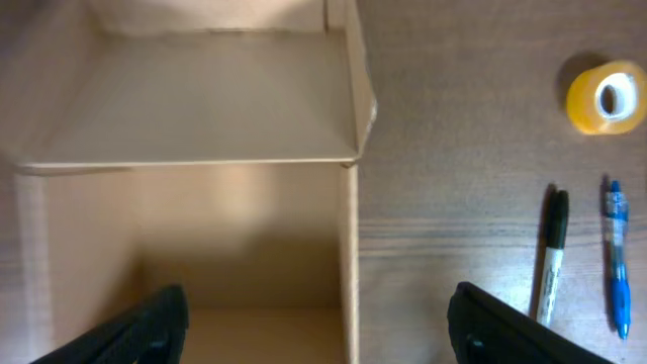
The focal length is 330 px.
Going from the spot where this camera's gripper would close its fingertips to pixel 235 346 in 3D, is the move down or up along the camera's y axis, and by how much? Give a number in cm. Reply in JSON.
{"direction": "down", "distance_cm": 9.2}

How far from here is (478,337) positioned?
79 mm

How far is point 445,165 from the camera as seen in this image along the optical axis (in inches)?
11.26

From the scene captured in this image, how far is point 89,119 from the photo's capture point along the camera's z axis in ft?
0.68

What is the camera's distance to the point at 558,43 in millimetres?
276

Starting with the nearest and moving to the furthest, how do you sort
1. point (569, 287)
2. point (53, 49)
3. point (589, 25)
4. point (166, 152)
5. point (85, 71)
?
point (166, 152)
point (53, 49)
point (85, 71)
point (589, 25)
point (569, 287)

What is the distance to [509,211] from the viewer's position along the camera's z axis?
290 mm

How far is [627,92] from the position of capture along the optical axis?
0.866ft

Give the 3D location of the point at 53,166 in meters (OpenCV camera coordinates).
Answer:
(-0.157, -0.010, 0.187)

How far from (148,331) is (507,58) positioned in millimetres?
315

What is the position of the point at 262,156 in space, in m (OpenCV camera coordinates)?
(-0.036, -0.015, 0.187)

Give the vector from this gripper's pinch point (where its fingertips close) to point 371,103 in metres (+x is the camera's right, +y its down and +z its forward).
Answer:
(0.027, -0.078, 0.089)

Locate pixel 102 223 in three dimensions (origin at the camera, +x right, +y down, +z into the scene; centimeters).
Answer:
(-17.0, 3.1, 24.9)

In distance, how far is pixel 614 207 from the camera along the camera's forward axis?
282 mm

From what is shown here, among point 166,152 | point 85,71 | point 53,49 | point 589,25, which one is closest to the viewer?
point 166,152

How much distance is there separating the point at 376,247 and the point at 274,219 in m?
0.09

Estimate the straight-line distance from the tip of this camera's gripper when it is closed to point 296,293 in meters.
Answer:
0.21

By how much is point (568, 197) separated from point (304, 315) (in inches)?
10.10

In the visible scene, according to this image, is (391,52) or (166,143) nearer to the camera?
(166,143)

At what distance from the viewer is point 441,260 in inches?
11.58

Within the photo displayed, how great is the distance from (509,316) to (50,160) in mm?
233

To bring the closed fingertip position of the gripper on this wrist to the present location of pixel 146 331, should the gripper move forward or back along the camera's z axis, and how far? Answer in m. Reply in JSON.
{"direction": "back", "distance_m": 0.022}

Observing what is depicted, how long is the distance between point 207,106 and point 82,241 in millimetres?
130

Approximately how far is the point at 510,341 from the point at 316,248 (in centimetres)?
23.2

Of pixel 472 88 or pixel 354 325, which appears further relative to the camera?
pixel 472 88

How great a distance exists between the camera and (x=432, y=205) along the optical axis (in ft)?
0.95

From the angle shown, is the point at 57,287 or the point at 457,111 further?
the point at 457,111
